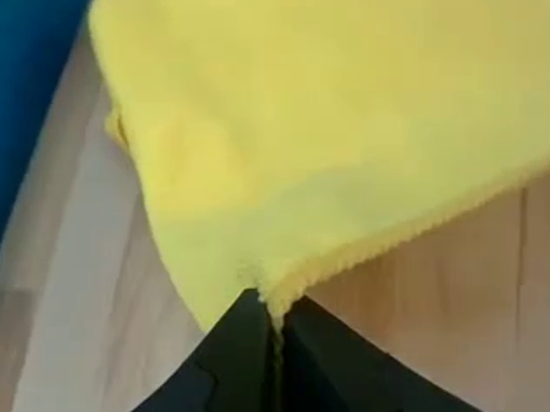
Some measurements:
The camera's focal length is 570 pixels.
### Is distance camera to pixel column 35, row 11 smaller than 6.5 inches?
no

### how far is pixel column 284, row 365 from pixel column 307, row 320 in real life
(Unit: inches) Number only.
0.3

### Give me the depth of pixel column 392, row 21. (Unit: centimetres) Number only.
23.6

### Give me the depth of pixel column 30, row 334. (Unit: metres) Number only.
0.274

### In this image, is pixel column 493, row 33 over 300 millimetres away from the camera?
no

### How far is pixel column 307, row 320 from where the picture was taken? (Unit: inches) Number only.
3.5

